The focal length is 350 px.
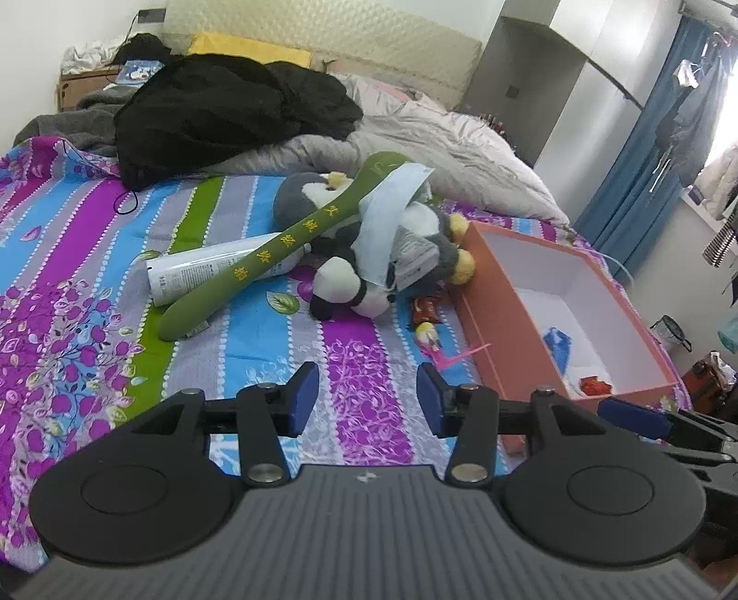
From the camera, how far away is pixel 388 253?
0.41 metres

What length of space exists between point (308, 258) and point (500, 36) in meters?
2.11

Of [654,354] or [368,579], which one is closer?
[368,579]

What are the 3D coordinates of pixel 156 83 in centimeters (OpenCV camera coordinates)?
(-46.4, -45.2, 54.8)

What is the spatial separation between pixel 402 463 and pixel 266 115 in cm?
61.5

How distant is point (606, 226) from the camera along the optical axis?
2117mm

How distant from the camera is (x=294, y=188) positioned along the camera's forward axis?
510 mm

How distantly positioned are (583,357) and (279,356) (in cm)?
53.4

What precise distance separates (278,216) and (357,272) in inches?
6.39

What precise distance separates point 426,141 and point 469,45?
1.35 meters

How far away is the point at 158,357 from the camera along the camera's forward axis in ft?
1.08

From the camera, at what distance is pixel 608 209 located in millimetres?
2079

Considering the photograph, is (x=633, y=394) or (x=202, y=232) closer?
(x=633, y=394)

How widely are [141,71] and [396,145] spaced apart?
1.33m

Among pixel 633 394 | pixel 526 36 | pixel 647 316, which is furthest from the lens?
pixel 647 316

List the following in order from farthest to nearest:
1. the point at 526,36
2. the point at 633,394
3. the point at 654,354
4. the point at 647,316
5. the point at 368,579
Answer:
1. the point at 647,316
2. the point at 526,36
3. the point at 654,354
4. the point at 633,394
5. the point at 368,579

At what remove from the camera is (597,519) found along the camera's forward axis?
0.04 m

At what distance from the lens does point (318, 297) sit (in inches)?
17.20

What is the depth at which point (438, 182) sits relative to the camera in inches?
30.29

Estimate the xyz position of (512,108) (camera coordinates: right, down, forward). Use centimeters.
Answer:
(98.9, -125.9, 200.9)

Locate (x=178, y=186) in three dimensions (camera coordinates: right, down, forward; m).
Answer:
(-0.354, -0.194, 0.554)

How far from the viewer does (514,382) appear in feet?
1.26
